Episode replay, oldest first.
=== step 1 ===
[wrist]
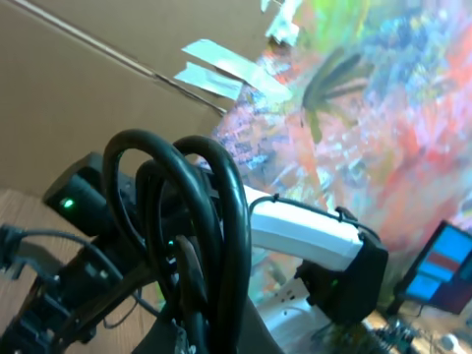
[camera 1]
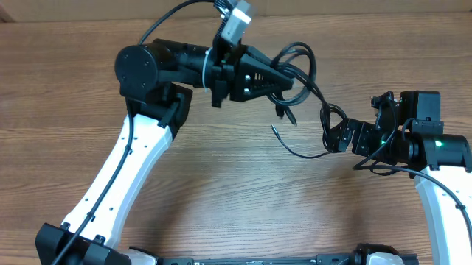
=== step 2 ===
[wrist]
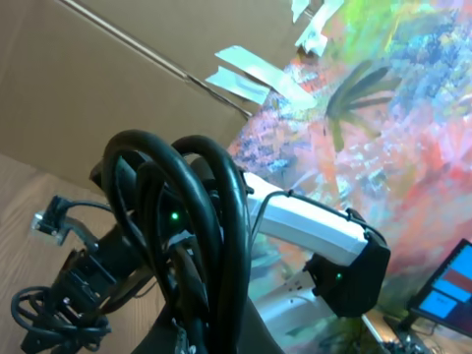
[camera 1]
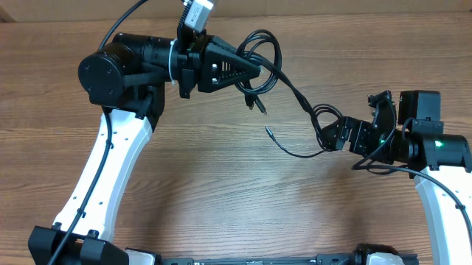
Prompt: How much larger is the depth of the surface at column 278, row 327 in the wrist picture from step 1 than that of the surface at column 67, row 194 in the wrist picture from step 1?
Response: About 14.3 centimetres further away.

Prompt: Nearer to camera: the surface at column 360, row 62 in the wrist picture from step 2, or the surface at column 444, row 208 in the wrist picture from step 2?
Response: The surface at column 360, row 62 in the wrist picture from step 2 is closer.

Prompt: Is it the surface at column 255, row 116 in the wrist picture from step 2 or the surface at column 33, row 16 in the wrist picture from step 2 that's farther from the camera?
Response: The surface at column 255, row 116 in the wrist picture from step 2.

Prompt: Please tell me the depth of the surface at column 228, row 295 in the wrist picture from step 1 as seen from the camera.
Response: Its depth is about 7.5 centimetres.

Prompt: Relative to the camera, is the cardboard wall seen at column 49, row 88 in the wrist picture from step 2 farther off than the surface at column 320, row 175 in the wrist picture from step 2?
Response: Nope

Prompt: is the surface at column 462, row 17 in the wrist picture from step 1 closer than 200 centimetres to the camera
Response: Yep

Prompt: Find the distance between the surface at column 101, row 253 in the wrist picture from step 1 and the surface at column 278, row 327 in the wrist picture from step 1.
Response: Straight line: 25.8 centimetres.

